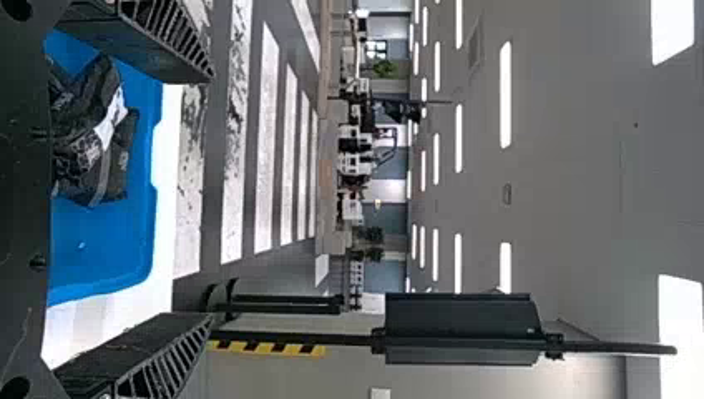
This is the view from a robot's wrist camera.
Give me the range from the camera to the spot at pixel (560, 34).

3027 mm

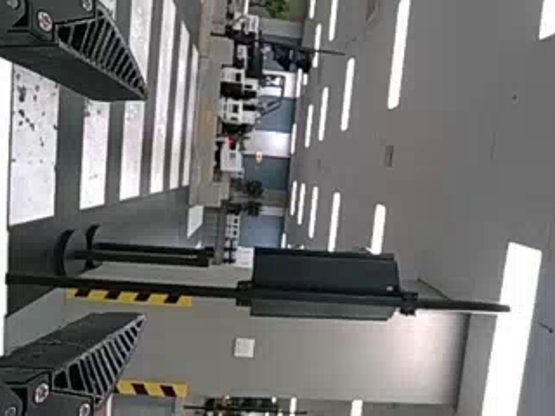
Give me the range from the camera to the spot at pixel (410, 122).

3739 mm

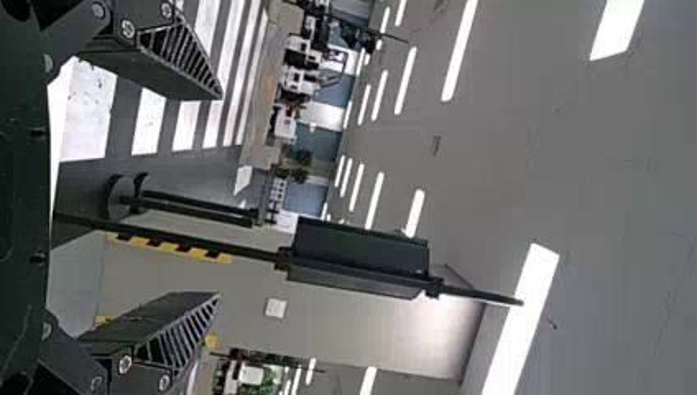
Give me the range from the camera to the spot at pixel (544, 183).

2292 mm

